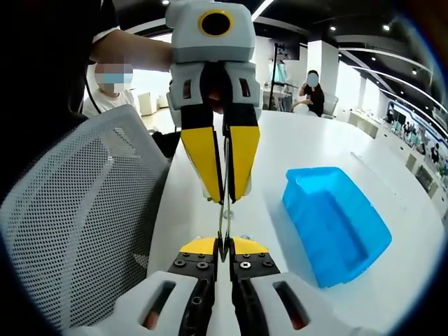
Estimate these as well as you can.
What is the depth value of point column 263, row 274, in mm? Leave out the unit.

61

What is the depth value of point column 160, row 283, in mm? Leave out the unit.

47

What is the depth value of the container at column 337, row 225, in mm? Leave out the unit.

170

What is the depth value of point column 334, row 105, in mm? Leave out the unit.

1700

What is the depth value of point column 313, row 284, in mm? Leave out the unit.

108

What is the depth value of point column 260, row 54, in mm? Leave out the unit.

2873

